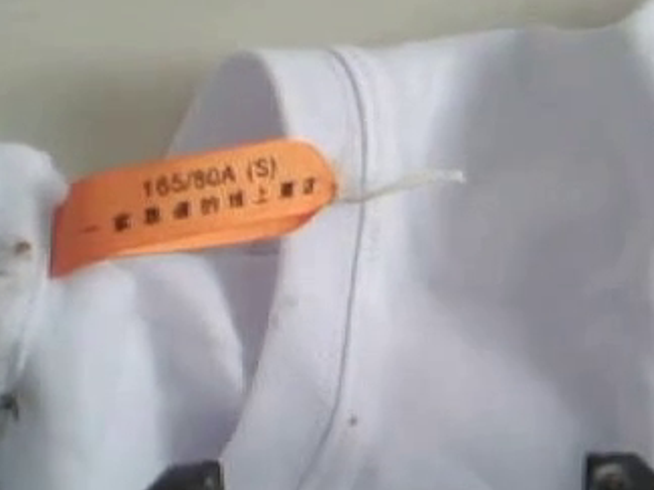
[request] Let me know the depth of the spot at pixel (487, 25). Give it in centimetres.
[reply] 24.2 centimetres.
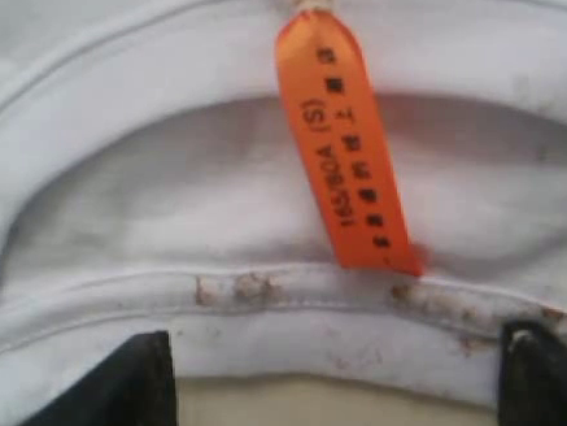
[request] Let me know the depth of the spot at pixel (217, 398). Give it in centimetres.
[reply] 13.4 centimetres.
